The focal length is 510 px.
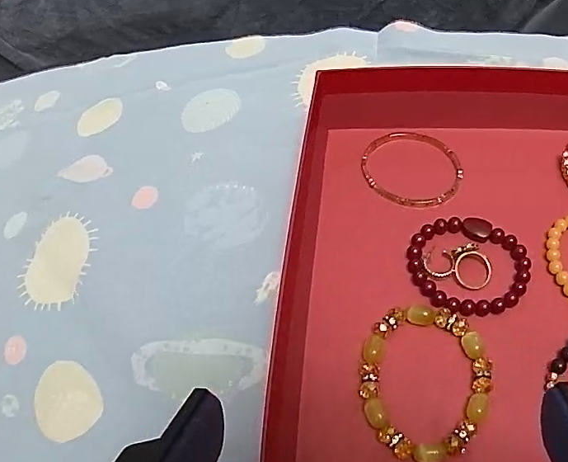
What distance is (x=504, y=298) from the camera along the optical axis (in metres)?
0.23

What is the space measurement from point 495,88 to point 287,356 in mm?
200

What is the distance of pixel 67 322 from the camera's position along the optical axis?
27.8 centimetres

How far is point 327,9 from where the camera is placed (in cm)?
76.0

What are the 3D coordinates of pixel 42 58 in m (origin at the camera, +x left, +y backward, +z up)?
(0.486, -0.880, 0.333)

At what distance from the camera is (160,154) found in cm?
34.9

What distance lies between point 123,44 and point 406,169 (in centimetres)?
73.2

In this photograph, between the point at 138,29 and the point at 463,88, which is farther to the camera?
the point at 138,29

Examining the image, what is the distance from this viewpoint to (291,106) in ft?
1.15

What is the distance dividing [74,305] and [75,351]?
3.0 centimetres

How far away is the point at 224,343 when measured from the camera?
251 mm

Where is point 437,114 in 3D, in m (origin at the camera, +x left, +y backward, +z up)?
(-0.094, -0.303, 0.074)

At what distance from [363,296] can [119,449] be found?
14.6 cm

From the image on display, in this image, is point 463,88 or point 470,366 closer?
point 470,366

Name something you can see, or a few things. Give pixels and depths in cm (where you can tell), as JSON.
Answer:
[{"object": "thin gold bangle", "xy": [411, 172]}, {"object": "light blue cloth", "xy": [49, 254], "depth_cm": 31.4}, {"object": "dark red bead bracelet", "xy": [469, 266]}, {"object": "amber bracelet", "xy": [424, 394]}, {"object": "red tray", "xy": [288, 295], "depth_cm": 21.3}]

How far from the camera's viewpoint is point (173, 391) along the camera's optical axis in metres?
0.24

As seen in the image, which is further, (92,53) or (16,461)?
(92,53)

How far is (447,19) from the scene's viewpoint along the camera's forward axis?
73.7cm
